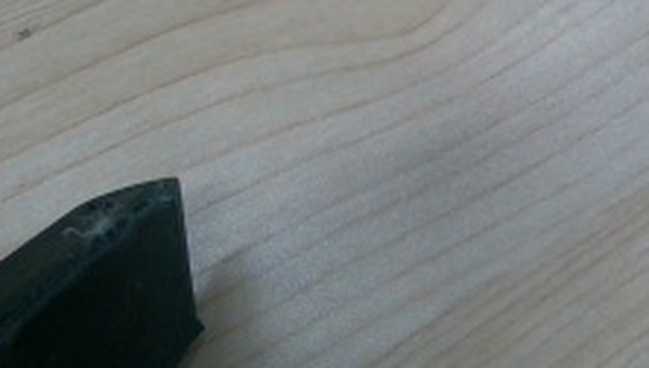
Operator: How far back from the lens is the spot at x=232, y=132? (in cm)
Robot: 11.6
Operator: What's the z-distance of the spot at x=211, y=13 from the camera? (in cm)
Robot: 12.8
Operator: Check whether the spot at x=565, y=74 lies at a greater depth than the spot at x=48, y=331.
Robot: yes
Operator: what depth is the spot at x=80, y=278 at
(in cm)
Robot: 7.0
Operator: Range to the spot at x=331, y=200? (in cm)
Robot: 10.7
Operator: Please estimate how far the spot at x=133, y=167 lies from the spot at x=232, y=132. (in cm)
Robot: 1.8
